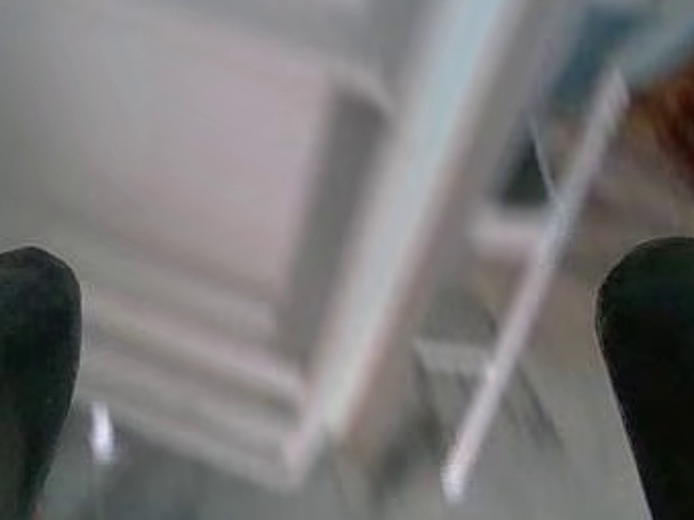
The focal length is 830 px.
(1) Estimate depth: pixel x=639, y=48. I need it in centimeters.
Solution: approximately 66.8 centimeters
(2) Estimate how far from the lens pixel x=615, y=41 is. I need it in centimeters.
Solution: approximately 67.8 centimeters
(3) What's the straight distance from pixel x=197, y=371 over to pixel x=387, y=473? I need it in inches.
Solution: approximately 18.7 inches
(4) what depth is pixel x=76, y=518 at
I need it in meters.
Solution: approximately 0.826 meters
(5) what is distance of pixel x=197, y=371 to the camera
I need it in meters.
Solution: approximately 0.529 meters
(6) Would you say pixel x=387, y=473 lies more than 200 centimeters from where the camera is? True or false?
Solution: false
